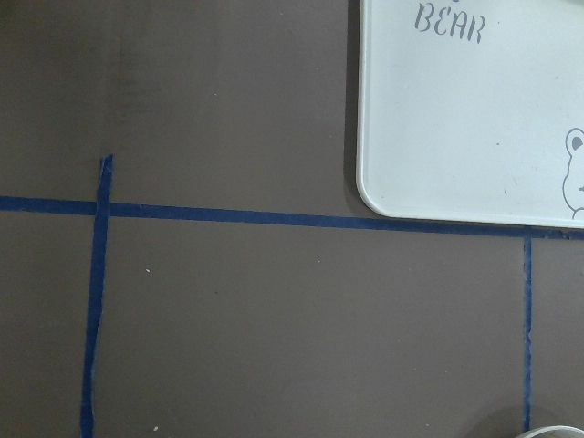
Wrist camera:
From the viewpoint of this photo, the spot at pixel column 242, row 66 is 345 millimetres away.
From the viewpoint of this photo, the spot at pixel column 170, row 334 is 315 millimetres away.
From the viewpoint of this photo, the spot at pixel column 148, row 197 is 315 millimetres away.
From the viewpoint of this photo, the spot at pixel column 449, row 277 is 401 millimetres away.
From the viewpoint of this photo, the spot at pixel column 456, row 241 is 406 millimetres away.
